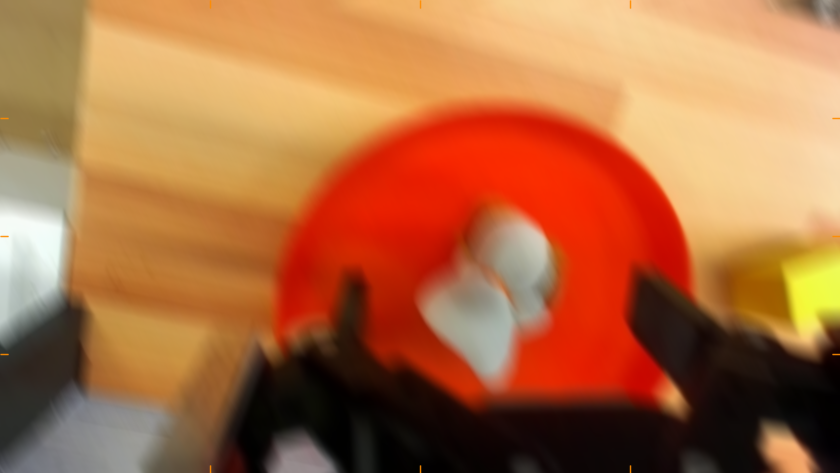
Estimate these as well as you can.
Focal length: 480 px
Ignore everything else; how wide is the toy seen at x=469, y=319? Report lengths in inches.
I'd put it at 2.3 inches.
